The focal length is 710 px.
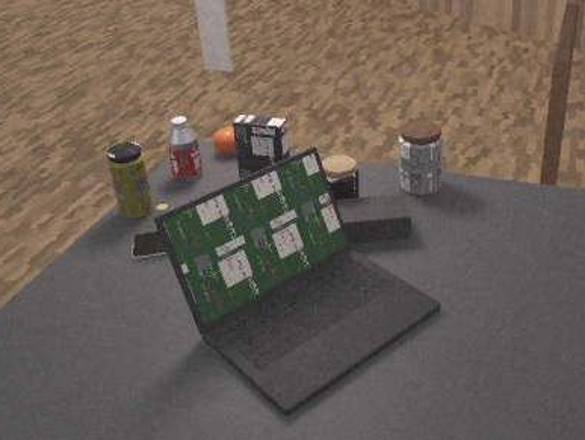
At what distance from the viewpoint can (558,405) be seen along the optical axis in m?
0.91

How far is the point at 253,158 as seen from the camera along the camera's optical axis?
1313 mm

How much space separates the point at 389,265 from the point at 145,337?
0.40 meters

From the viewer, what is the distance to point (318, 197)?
117.2 cm

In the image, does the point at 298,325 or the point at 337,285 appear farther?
the point at 337,285

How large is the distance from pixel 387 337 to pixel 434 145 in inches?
16.78

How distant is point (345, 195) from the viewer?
128.0 centimetres

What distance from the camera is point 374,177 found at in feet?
4.67

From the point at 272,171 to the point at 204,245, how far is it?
16.4cm

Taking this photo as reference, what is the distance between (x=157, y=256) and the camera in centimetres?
124.6

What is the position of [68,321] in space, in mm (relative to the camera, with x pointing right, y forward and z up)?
(-346, 1127, -156)

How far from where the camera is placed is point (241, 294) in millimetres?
1094

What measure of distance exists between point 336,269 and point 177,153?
0.45m

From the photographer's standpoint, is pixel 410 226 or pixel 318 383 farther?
pixel 410 226

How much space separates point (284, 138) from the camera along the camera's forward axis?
1.29 metres

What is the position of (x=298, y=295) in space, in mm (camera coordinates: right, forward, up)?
(10, 1113, -117)

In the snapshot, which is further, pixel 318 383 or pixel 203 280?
pixel 203 280
